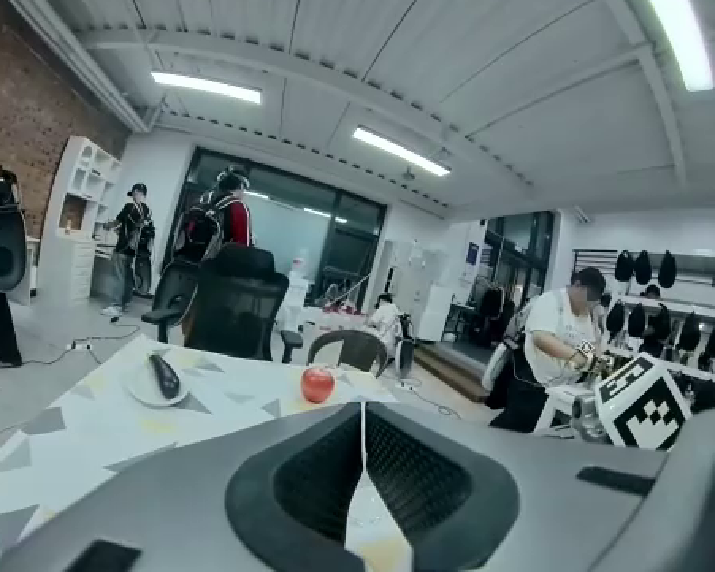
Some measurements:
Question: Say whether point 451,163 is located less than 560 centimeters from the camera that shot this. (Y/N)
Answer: Y

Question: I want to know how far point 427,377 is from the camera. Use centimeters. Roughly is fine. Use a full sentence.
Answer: The depth of point 427,377 is 299 centimeters.

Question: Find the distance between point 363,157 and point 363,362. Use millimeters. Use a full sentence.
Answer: The direct distance between point 363,157 and point 363,362 works out to 3113 millimeters.

